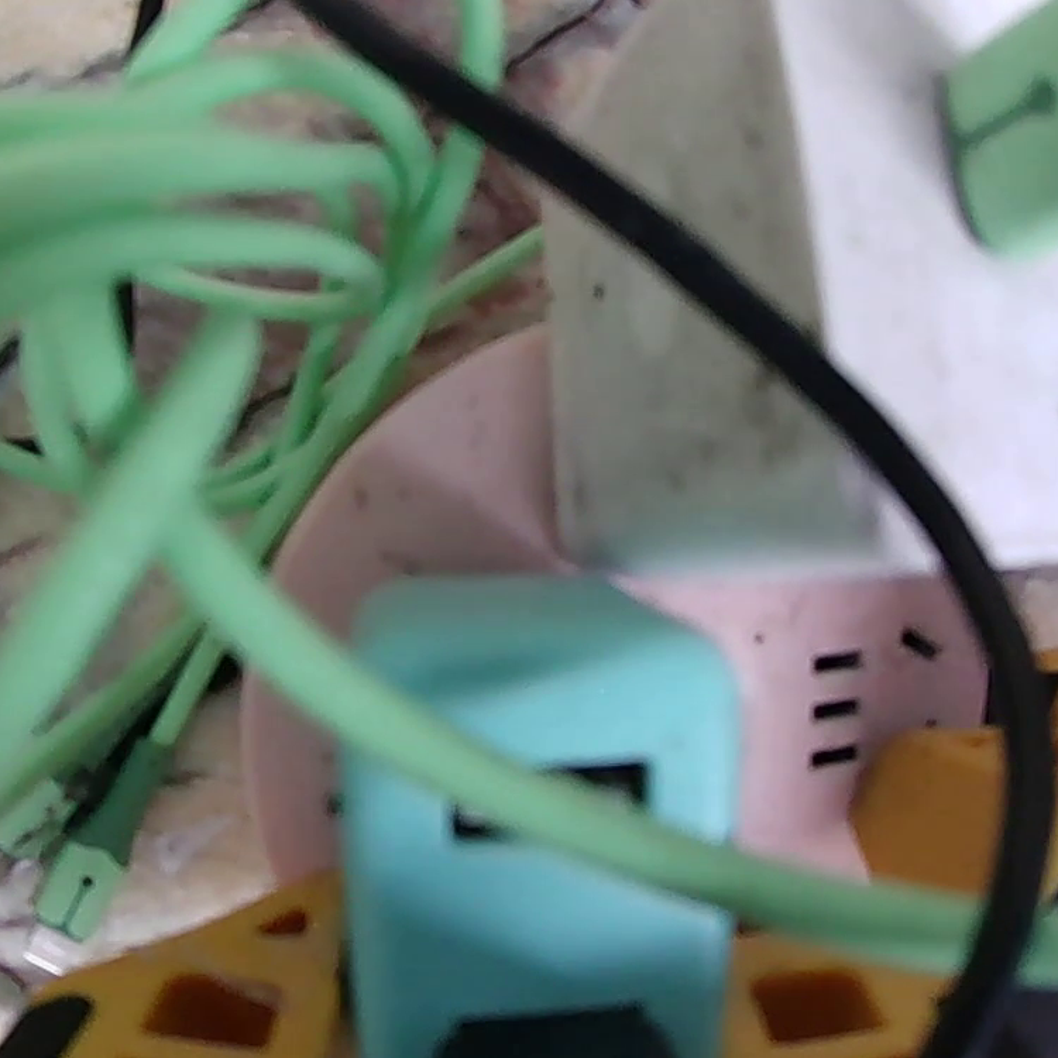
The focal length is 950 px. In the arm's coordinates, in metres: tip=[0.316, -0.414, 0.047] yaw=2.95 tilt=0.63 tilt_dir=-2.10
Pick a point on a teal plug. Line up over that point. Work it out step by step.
Teal plug: at (524, 934)
Where the gripper would land: (471, 888)
Offset right in the picture ≈ -0.006 m (measured parallel to the ground, though from here the point appears right of the landing spot)
Offset up in the picture ≈ 0.012 m (measured parallel to the ground, though from here the point appears below the landing spot)
Picture right, in the arm's axes = (cos(yaw), sin(yaw)) = (cos(2.95), sin(2.95)) = (-0.982, 0.190)
Picture up, in the arm's axes = (-sin(yaw), cos(yaw)) = (-0.190, -0.982)
Move = offset right × picture right + offset up × picture up = -0.006 × (-0.982, 0.190) + 0.012 × (-0.190, -0.982) = (0.004, -0.013) m
Target = tip + move = (0.316, -0.414) + (0.004, -0.013) = (0.320, -0.427) m
Distance to move = √(0.004² + (-0.013)²) = 0.014 m
Lined up before the move (within 0.02 m)? 0.014 < 0.02, so yes
